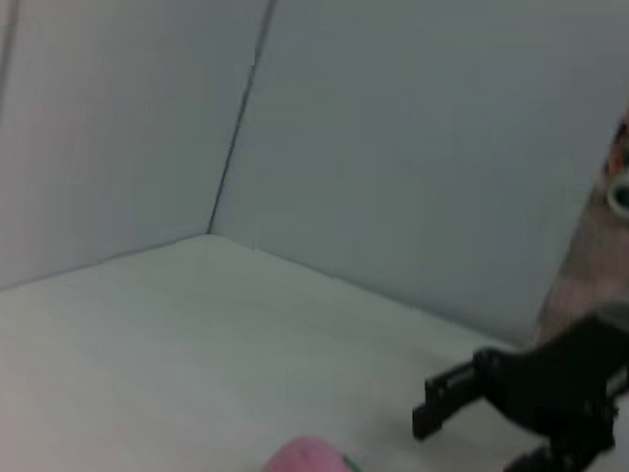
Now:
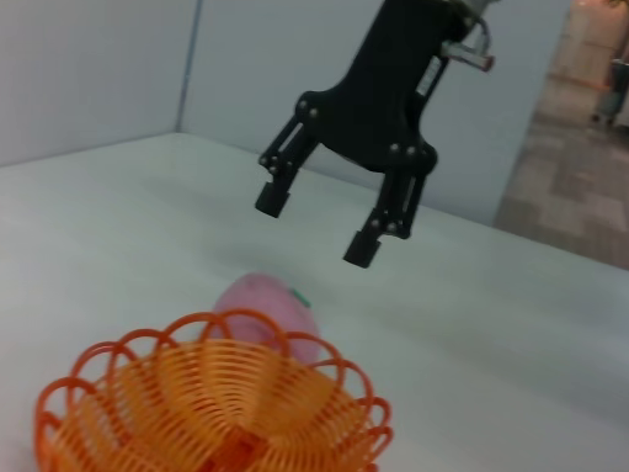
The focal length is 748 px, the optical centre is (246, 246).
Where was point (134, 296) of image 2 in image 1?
[176, 444]
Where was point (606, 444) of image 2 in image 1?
out of view
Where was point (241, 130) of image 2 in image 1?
[274, 235]
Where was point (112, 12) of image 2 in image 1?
[158, 125]
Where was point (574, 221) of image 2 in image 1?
[587, 309]
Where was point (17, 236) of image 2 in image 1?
[57, 365]
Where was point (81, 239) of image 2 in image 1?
[121, 370]
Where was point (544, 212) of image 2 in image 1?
[557, 299]
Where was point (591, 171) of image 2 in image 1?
[603, 257]
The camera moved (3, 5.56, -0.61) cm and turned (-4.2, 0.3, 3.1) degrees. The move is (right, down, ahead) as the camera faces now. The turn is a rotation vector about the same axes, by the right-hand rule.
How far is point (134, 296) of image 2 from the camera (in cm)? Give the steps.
Same point in image 1: (176, 444)
Lens distortion: small
Corrected for the turn = (176, 444) rotated by (4.2, -0.3, -3.1) degrees = (182, 390)
Parallax in y = 390 - 296 = 94 px
Pixels from centre = 390 - 246 = 144 px
Depth = (focal length * move down - pixels from centre * move ahead) / parallax = (748 * 5.56 - 144 * (-0.61)) / 94 = (4158.88 - (-87.84)) / 94 = 4246.72 / 94 = 45.2 cm
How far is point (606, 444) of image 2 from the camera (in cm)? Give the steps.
Same point in image 1: out of view, so can't triangulate
Depth by eye ≈ 40.5 cm
